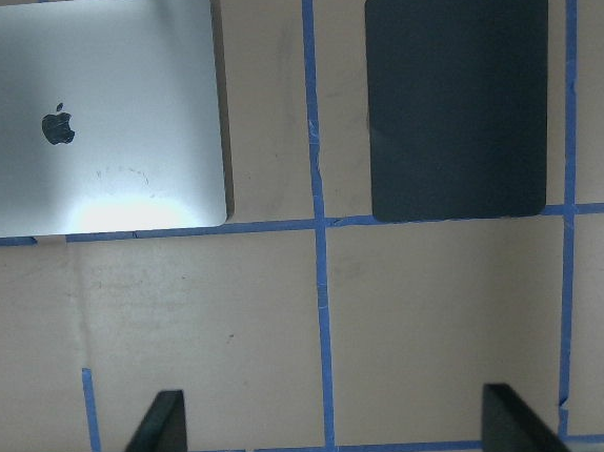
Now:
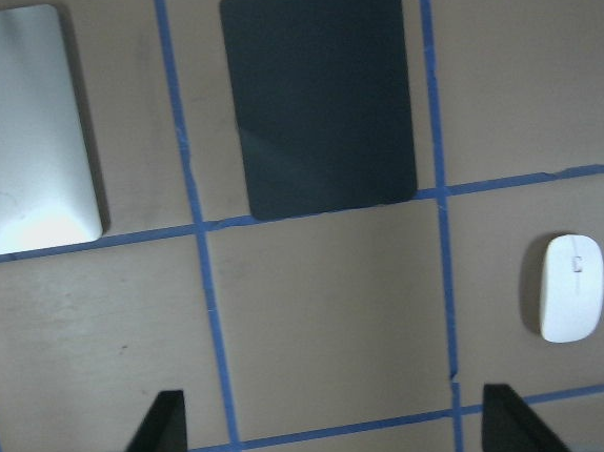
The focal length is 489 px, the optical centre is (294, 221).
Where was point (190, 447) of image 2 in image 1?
[283, 445]
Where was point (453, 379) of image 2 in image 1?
[562, 406]
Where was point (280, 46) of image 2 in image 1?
[422, 49]
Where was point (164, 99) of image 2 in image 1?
[301, 93]
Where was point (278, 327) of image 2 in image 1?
[386, 331]
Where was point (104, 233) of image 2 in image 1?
[227, 220]
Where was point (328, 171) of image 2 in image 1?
[456, 177]
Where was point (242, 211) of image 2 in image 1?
[364, 211]
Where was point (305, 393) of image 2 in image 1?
[406, 403]
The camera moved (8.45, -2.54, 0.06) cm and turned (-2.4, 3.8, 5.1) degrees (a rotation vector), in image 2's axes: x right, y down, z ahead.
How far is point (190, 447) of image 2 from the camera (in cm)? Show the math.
Match in image 1: (283, 445)
Lens distortion: small
Corrected for the turn = (283, 445) rotated by (2.4, -3.8, -5.1) degrees = (270, 423)
Shift in x = 270 − 190 = 80 px
Pixels from centre = 270 − 294 = -24 px
Depth = (focal length × move right − pixels from centre × move ahead) / shift = (489 × 8.45 − (-24) × 0.06) / 80 = (4132.05 − (-1.44)) / 80 = 4133.49 / 80 = 51.7 cm
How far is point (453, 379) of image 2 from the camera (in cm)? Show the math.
Match in image 1: (562, 406)
Lens distortion: small
Corrected for the turn = (562, 406) rotated by (2.4, -3.8, -5.1) degrees = (532, 355)
Shift in x = 532 − 453 = 79 px
Pixels from centre = 532 − 294 = 238 px
Depth = (focal length × move right − pixels from centre × move ahead) / shift = (489 × 8.45 − 238 × 0.06) / 79 = (4132.05 − 14.28) / 79 = 4117.77 / 79 = 52.1 cm
